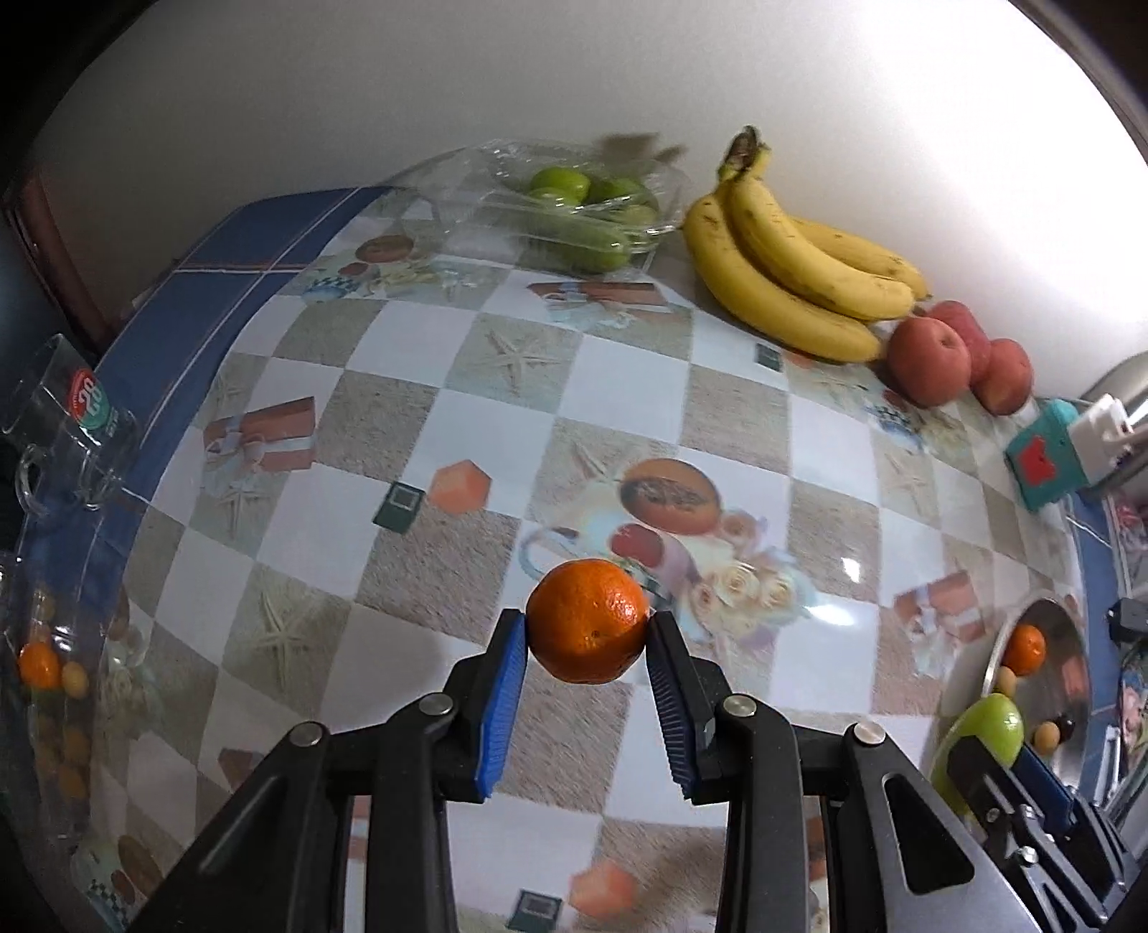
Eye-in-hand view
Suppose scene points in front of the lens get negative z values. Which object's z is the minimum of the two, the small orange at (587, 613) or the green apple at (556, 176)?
The green apple.
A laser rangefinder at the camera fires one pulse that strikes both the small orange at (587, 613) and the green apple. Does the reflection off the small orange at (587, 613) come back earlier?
Yes.
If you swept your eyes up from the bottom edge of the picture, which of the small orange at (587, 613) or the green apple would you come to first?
The small orange.
